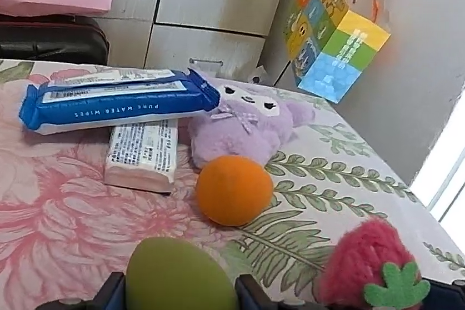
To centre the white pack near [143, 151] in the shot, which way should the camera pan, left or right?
left

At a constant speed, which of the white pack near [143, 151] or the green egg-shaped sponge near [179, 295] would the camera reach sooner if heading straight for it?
the green egg-shaped sponge

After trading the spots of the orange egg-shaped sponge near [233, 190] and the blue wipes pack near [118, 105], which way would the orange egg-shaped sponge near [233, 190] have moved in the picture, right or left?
left

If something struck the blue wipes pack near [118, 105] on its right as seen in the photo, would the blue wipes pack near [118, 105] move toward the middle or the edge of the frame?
the edge

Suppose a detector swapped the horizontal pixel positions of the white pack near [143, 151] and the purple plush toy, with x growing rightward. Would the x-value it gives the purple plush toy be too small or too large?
too small

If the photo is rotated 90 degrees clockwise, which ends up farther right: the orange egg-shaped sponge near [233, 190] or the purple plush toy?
the purple plush toy

